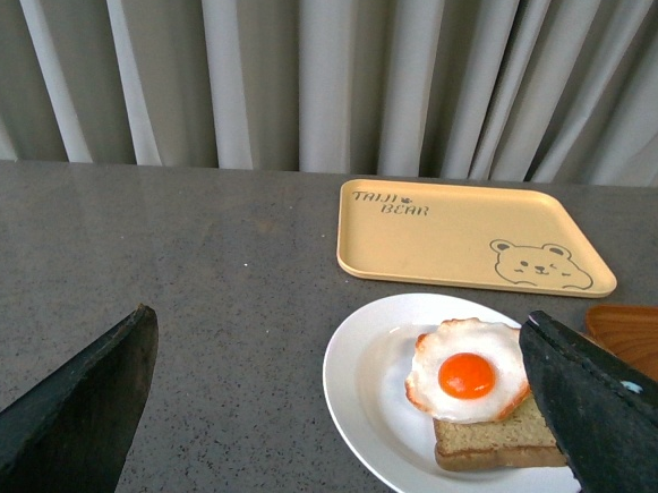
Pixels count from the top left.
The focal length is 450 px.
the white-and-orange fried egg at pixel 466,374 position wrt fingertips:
right: 118 mm, down: 192 mm, forward: 157 mm
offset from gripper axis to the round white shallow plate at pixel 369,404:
right: 50 mm, down: 228 mm
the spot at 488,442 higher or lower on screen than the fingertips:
lower
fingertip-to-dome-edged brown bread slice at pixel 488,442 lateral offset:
right: 125 mm
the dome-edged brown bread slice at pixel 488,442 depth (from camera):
309 mm
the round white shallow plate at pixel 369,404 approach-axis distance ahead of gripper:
160 mm
